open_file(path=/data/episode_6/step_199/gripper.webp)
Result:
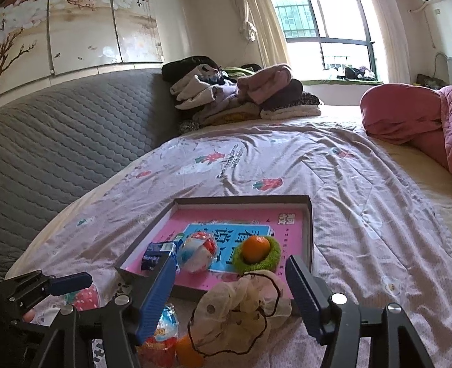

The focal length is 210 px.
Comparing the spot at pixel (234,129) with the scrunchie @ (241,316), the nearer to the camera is the scrunchie @ (241,316).
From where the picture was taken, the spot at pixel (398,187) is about thirty-two centimetres away.
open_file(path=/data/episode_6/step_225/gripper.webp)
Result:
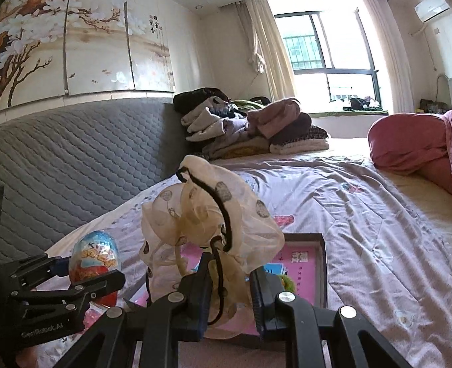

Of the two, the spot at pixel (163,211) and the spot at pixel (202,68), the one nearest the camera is the spot at pixel (163,211).
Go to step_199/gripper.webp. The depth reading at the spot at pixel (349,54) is two hundred forty-three centimetres.
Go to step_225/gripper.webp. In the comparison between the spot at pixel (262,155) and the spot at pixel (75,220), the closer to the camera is the spot at pixel (75,220).
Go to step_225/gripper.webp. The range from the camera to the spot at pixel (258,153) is one hundred thirty-six centimetres.
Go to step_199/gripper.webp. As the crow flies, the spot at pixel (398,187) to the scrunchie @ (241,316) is forty-one centimetres.
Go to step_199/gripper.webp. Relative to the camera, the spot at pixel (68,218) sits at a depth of fifty-five centimetres.
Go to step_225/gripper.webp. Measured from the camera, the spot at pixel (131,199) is ninety-five centimetres away.
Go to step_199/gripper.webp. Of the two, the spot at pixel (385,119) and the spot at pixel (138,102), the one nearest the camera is the spot at pixel (385,119).
